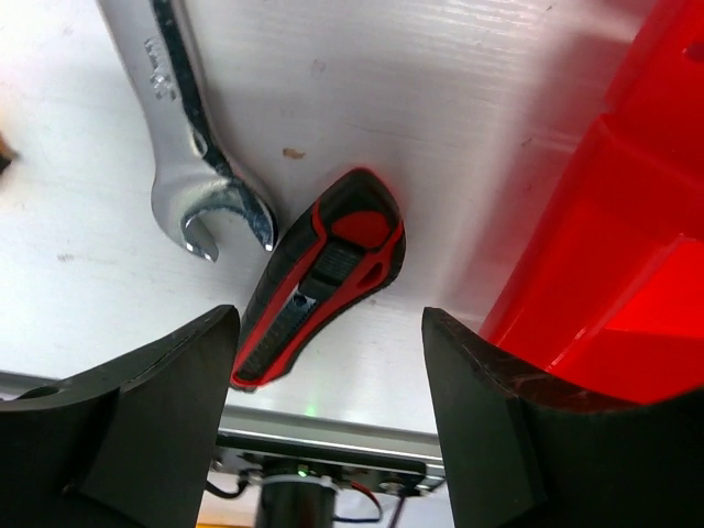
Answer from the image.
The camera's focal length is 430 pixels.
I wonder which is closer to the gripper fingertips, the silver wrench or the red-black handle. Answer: The red-black handle.
